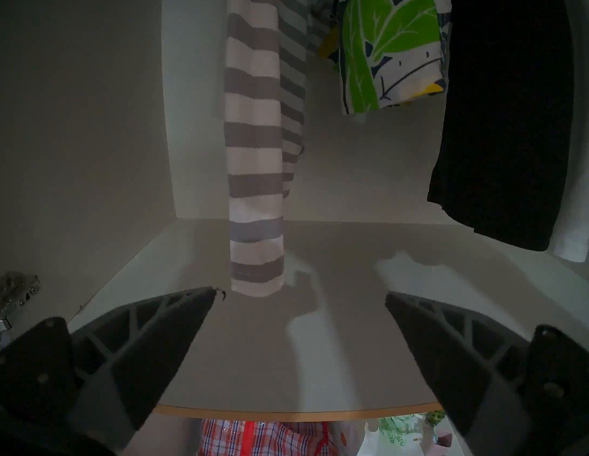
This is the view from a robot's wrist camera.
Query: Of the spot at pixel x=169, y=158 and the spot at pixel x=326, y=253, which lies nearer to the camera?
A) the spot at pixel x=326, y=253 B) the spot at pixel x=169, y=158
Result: A)
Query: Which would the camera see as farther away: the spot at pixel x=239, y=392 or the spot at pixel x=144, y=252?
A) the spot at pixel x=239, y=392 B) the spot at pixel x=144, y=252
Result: B)
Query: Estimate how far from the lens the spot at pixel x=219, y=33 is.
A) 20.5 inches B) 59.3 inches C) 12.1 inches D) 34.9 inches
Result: A)
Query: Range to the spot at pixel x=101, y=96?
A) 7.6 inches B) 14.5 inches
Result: B)
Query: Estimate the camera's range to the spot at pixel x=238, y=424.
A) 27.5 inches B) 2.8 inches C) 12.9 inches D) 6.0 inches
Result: A)
